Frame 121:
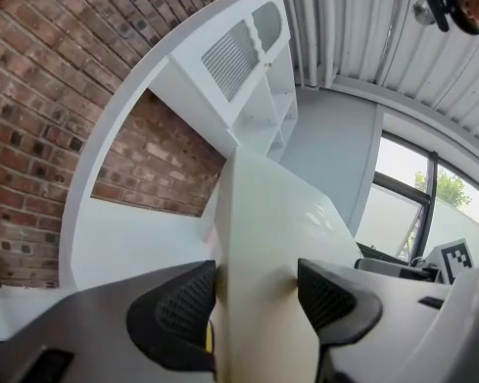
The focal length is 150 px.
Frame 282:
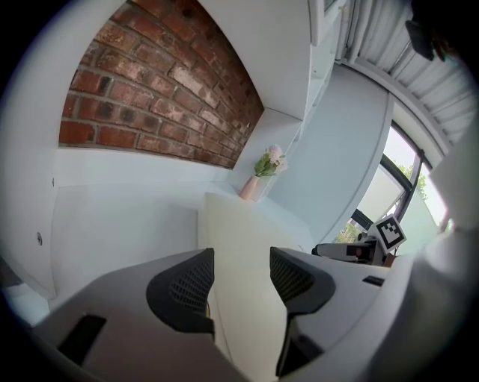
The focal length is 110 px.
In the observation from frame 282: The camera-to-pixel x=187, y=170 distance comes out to 40.0 cm.
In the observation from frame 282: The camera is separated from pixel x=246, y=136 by 74.8 cm.
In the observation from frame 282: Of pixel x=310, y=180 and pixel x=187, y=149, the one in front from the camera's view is pixel x=187, y=149.
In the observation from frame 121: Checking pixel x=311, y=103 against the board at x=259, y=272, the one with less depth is the board at x=259, y=272.
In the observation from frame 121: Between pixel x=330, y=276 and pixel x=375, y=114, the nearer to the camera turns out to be pixel x=330, y=276.
